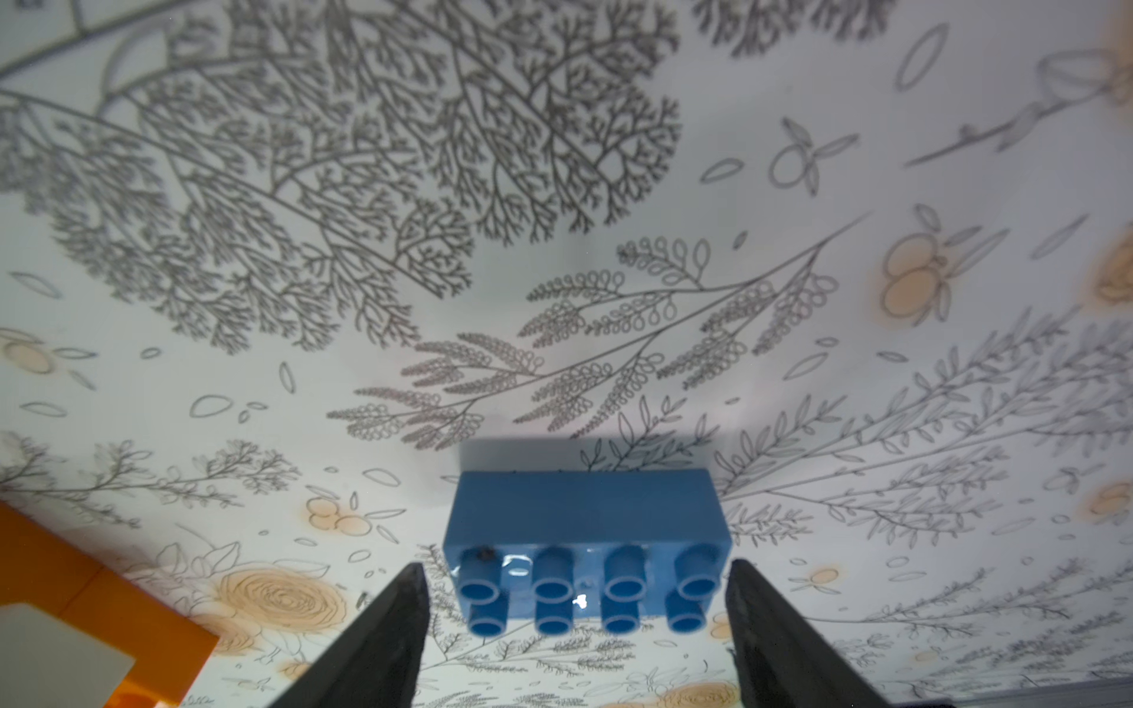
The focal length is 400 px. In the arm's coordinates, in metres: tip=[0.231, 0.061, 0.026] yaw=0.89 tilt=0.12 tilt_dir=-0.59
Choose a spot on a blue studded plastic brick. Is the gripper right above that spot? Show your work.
Blue studded plastic brick: pixel (564, 547)
Going straight down, the gripper lands at: (574, 515)
Offset right in the picture ~ -0.002 m
Offset up in the picture ~ 0.019 m, after correcting for the viewing angle (in raw pixels, the point is below the landing spot)
Picture right, in the arm's axes = (cos(yaw), sin(yaw)) = (cos(0.89), sin(0.89)) = (0.629, 0.777)
Picture up, in the arm's axes = (-sin(yaw), cos(yaw)) = (-0.777, 0.629)
Move = offset right * picture right + offset up * picture up = -0.002 * (0.629, 0.777) + 0.019 * (-0.777, 0.629) = (-0.016, 0.010) m
Goal = tip + move = (0.231, 0.061) + (-0.016, 0.010) = (0.215, 0.071) m
Distance to move = sqrt((-0.016)**2 + 0.010**2) = 0.019 m
Lined up (within 0.02 m)? 0.019 < 0.02, so yes
